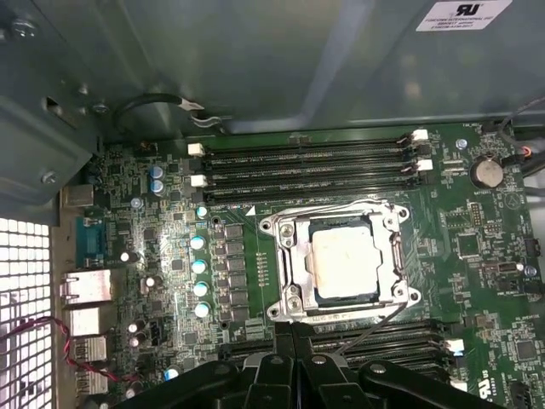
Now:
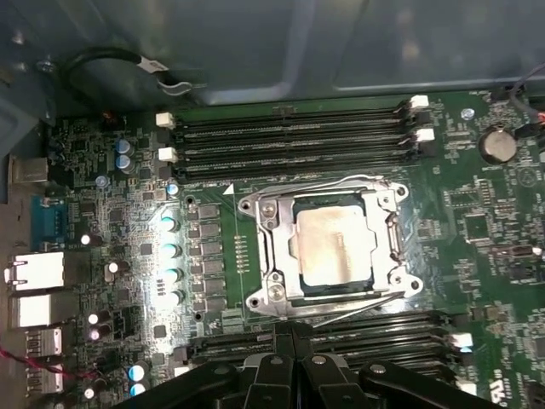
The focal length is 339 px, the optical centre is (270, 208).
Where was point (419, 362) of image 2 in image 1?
[417, 364]
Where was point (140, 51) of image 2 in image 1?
[180, 93]
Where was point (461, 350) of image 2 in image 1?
[455, 354]
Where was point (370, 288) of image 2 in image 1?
[376, 300]
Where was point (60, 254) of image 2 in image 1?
[108, 271]
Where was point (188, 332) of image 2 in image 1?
[215, 339]
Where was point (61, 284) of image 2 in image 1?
[109, 298]
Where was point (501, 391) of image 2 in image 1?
[488, 389]
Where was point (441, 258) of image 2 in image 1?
[437, 273]
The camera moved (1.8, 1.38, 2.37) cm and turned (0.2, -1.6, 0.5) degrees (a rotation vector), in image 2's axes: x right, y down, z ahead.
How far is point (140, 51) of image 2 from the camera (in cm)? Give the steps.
In image 1: (180, 93)
Lens distortion: small
With the camera's turn undone = (180, 93) rotated by (-0.2, 1.6, -0.5) degrees = (189, 96)
Shift in x = 189 - 140 = 49 px
Pixels from centre = 189 - 270 = -81 px
Depth = (focal length * move right - pixels from centre * move ahead) / shift = (339 * 1.8 - (-81) * 2.37) / 49 = (610.2 - (-191.97)) / 49 = 802.17 / 49 = 16.4 cm
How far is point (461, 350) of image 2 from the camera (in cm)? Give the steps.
In image 1: (455, 354)
Lens distortion: small
With the camera's turn undone = (455, 354) rotated by (-0.2, 1.6, -0.5) degrees = (469, 356)
Shift in x = 469 - 461 = 8 px, too small to triangulate
Depth ≈ 18.0 cm
